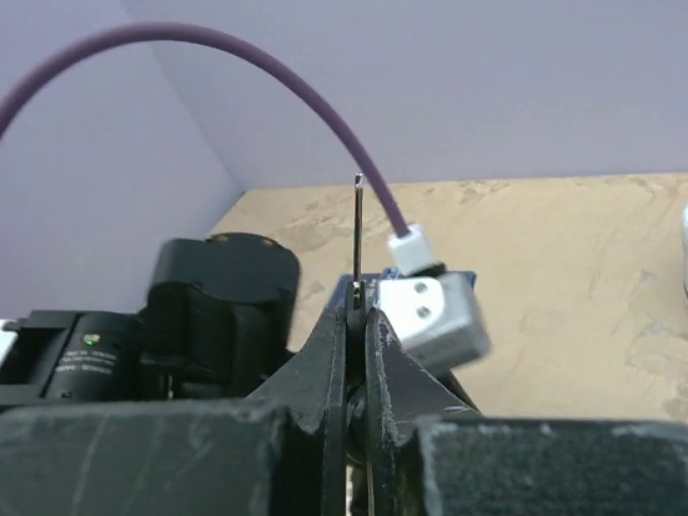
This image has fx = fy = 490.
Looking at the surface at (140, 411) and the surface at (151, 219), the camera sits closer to the surface at (140, 411).
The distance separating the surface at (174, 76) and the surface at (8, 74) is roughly 0.269 metres.
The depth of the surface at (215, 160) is 1.029 metres.
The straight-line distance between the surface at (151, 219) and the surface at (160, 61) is 0.289 metres.
